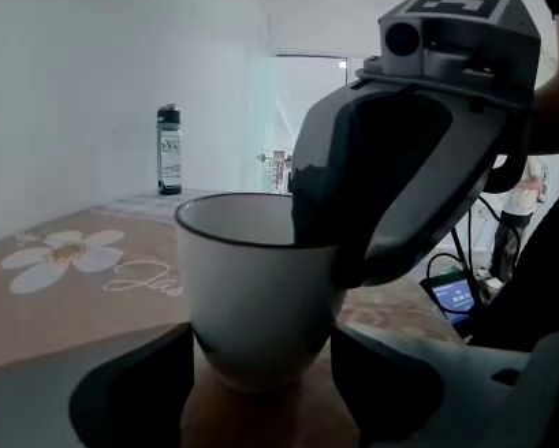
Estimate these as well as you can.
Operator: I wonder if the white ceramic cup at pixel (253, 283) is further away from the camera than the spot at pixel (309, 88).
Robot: No
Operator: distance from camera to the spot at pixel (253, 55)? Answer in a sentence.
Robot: The range from the camera to the spot at pixel (253, 55) is 1465 mm.
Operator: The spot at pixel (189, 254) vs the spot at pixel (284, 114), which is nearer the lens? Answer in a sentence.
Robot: When the spot at pixel (189, 254) and the spot at pixel (284, 114) are compared by distance to the camera, the closer is the spot at pixel (189, 254).
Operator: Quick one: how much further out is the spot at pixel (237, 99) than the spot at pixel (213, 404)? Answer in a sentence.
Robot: Taking the spot at pixel (213, 404) as the reference, the spot at pixel (237, 99) is farther away by 1187 mm.
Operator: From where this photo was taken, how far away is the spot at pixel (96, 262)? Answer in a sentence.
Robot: Looking through the camera, the spot at pixel (96, 262) is about 183 mm away.
